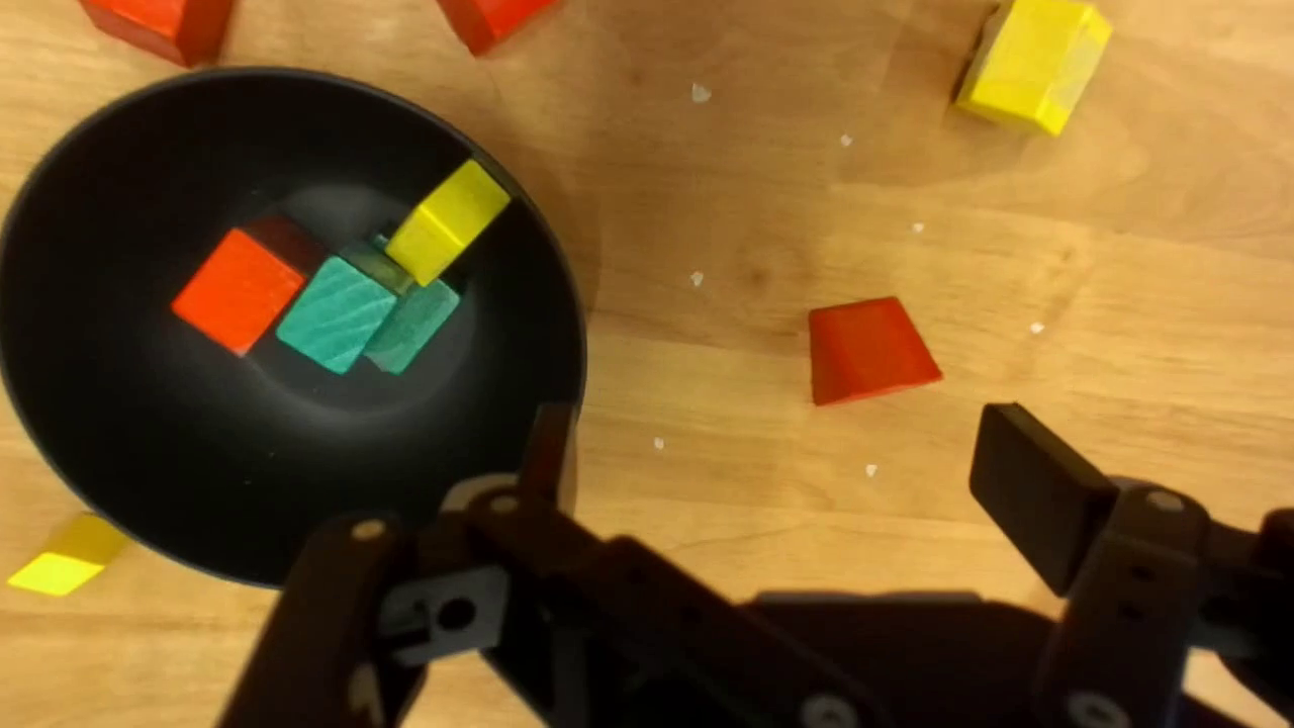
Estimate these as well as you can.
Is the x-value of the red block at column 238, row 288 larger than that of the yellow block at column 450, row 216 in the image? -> No
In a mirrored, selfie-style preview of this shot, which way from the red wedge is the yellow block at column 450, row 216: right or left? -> Right
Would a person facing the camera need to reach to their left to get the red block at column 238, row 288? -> No
